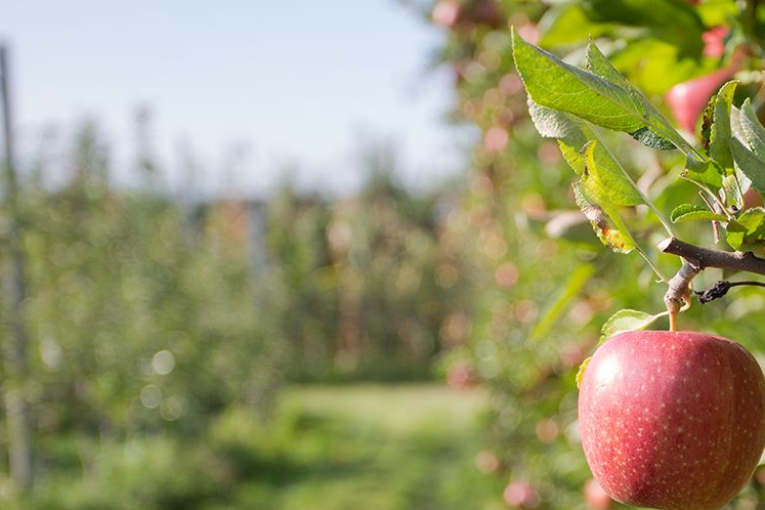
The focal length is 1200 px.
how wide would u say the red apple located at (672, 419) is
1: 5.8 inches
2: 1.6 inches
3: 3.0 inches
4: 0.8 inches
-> 3
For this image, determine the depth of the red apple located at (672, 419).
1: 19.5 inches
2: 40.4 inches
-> 1
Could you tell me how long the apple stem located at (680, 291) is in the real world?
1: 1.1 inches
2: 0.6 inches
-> 1
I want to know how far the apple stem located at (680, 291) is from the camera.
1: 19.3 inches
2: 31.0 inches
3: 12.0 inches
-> 1
